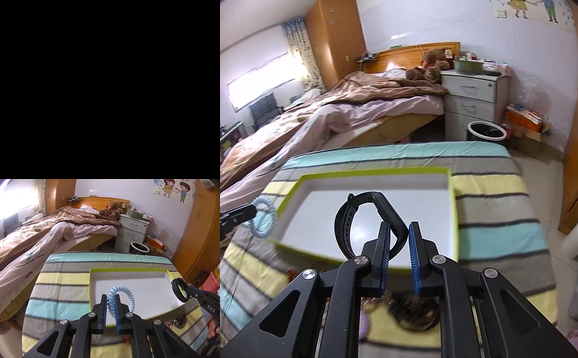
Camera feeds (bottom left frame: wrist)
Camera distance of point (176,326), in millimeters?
approx. 163mm
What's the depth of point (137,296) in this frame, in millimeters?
approx. 230mm
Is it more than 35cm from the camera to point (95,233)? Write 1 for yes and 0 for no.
1
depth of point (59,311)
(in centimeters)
approx. 17cm
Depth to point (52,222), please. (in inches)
approx. 38in
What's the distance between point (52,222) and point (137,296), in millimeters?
approx. 1387mm
